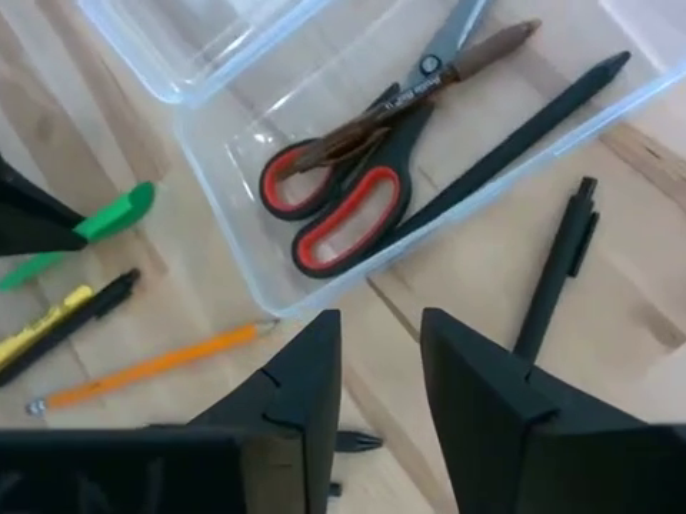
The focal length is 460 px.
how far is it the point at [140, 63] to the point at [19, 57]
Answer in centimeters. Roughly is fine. roughly 12 centimeters
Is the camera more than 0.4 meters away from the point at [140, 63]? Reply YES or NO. NO
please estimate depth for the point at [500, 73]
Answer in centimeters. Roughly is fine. Close to 22 centimeters.
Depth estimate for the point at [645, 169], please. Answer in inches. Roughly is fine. Somewhere near 8 inches.
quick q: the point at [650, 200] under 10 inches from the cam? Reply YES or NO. YES
